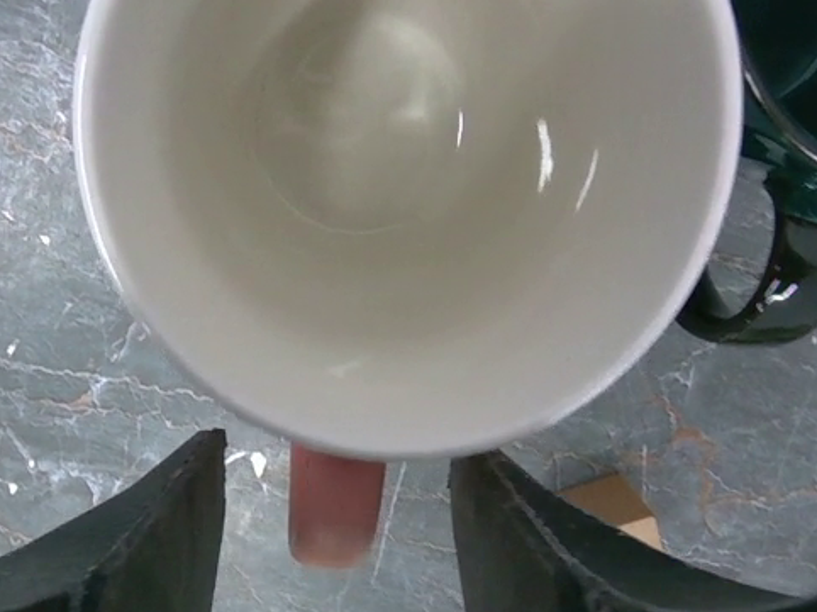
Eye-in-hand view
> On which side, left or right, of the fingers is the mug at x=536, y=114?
Right.
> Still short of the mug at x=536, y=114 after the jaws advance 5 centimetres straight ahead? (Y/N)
N.
